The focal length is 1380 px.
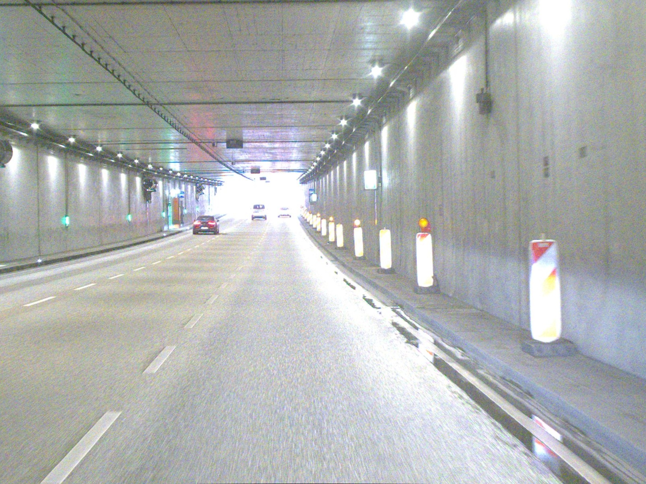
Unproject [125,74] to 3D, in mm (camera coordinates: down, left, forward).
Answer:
(-4100, 4863, 34059)

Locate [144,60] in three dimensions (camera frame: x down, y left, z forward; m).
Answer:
(-4.04, 3.99, 30.85)

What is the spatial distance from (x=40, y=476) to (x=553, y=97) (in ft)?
31.3

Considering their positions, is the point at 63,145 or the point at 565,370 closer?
the point at 565,370

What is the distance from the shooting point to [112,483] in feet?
26.8

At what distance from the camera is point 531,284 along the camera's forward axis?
17.7 meters

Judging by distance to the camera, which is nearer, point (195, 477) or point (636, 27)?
point (195, 477)

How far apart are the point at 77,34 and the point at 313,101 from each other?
1600 cm

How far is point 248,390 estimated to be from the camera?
1272 centimetres

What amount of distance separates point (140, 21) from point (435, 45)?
657 centimetres

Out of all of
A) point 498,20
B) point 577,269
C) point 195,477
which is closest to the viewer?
point 195,477

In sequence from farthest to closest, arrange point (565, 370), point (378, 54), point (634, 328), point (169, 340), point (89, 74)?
1. point (89, 74)
2. point (378, 54)
3. point (169, 340)
4. point (565, 370)
5. point (634, 328)

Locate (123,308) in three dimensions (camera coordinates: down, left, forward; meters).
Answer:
(1.15, 3.48, 24.04)

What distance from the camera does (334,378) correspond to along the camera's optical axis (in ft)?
45.4

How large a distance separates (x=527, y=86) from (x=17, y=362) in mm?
7529

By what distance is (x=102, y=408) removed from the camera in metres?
11.2

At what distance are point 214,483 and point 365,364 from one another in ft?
24.3

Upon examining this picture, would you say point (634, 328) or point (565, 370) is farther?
point (565, 370)

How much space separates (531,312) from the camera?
17.5 m

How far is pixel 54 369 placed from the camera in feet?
46.7

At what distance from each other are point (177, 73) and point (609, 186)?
843 inches

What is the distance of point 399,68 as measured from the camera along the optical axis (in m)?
32.7

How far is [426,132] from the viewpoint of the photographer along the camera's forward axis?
32055 mm
